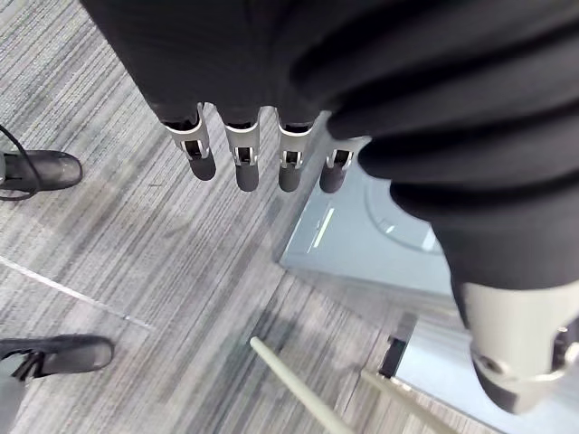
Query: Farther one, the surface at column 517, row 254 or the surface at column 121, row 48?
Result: The surface at column 517, row 254 is deeper.
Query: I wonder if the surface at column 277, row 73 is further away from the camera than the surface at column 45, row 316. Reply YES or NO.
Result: NO
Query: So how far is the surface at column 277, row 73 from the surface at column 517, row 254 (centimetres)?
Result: Somewhere around 9.5 centimeters.
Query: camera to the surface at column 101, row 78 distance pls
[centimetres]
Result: 51.9 centimeters or so.
